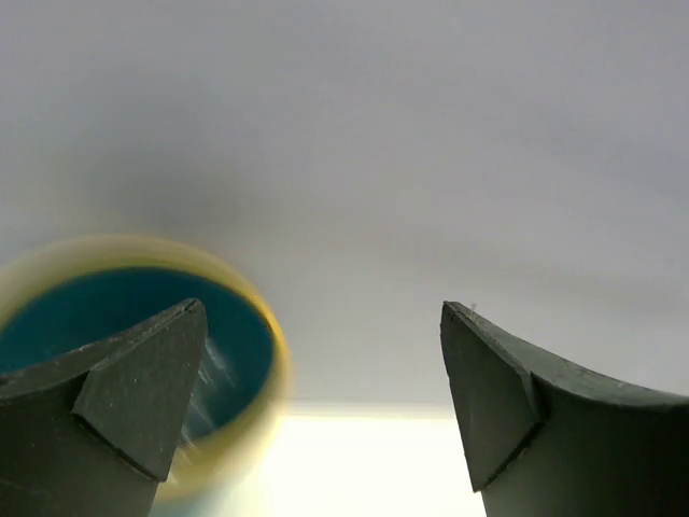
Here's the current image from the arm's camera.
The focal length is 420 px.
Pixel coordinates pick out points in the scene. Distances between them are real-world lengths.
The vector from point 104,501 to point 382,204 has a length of 40.6cm.
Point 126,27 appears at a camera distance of 31.5cm.
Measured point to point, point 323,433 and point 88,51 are 58.1cm apart.
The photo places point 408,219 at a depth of 48.4cm.
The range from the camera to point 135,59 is 32.9cm.
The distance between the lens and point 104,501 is 8.8cm.
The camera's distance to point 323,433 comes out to 66.8cm.
